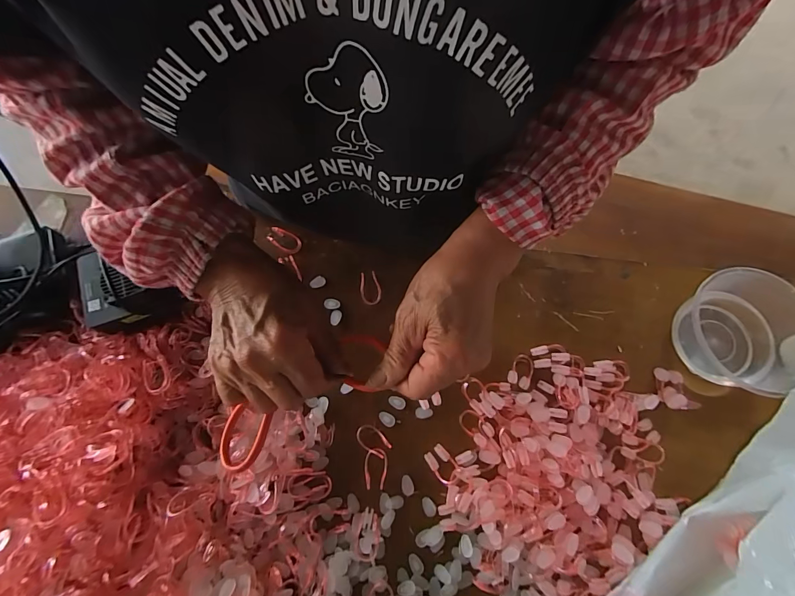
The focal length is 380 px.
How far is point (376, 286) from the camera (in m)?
0.413
